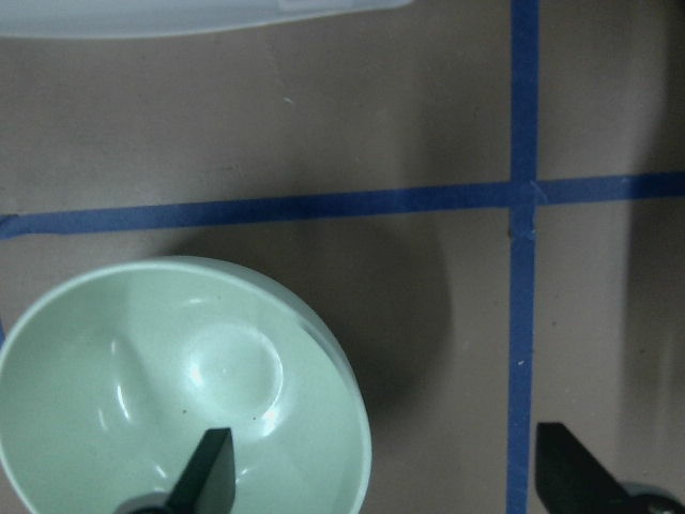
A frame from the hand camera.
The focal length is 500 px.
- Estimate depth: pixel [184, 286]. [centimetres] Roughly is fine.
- 21 cm
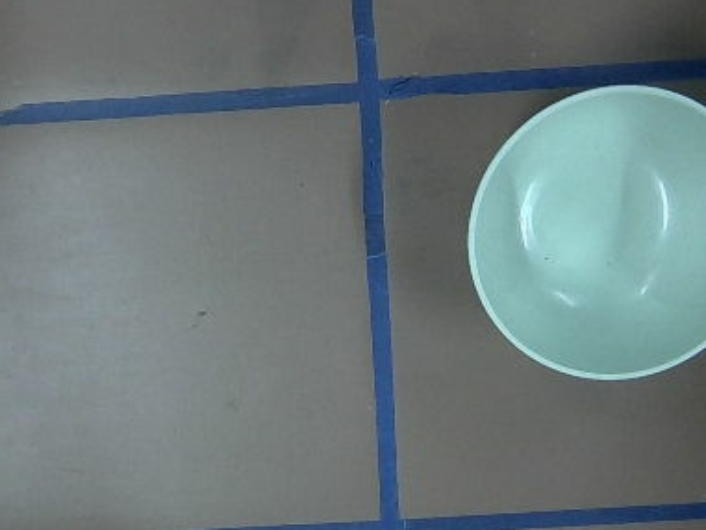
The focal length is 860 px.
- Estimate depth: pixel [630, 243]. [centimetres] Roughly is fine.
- 44 cm
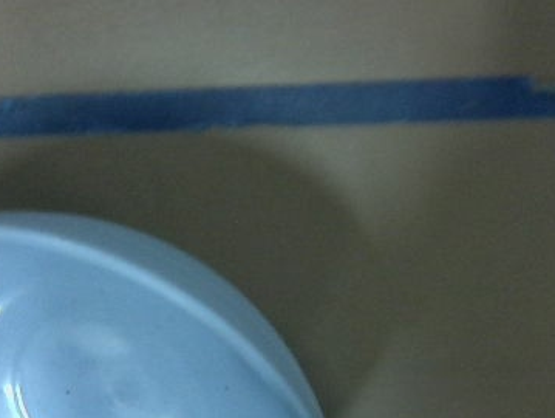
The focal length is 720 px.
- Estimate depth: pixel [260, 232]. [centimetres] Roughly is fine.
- 19 cm
